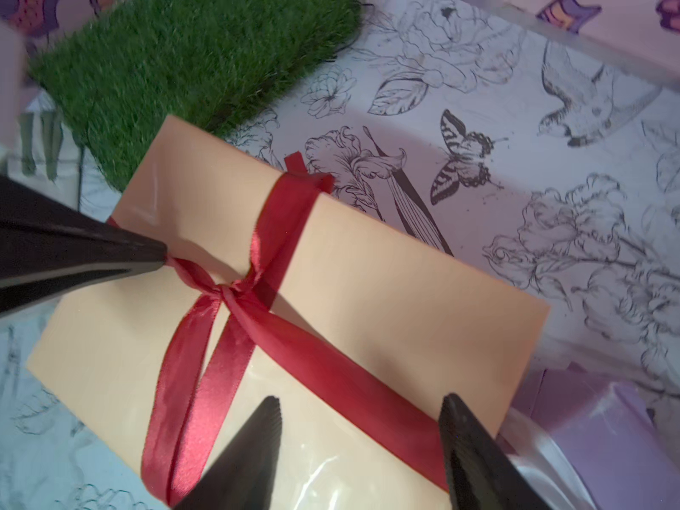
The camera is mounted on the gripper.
The distance from the camera to the pale ribbon near [533, 459] comes out to 6.0 inches.
distance from the pale ribbon near [533, 459] to pixel [183, 459] is roughly 7.1 inches
The photo places pixel [89, 141] at a depth of 13.7 inches.
Relative to the camera, pixel [264, 31] sits at a depth of 12.7 inches.
From the lens, pixel [183, 459] is about 5.6 inches away.
